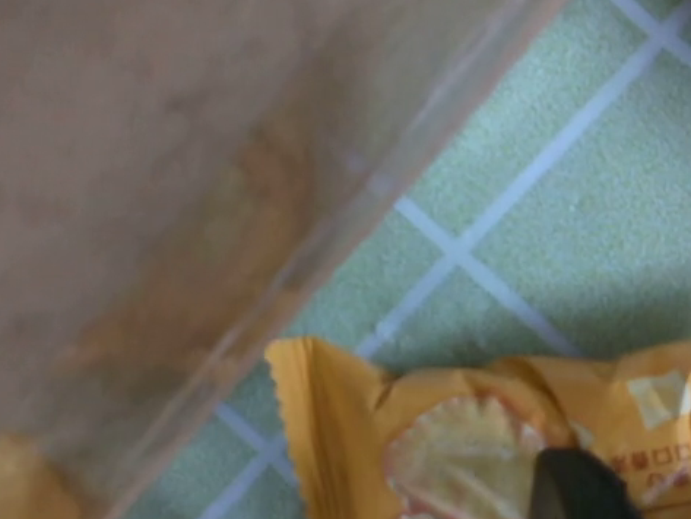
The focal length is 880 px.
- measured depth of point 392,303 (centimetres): 16.0
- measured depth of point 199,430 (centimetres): 16.0
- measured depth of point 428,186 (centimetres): 16.1
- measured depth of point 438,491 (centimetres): 12.1
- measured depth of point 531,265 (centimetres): 15.8
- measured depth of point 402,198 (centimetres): 16.0
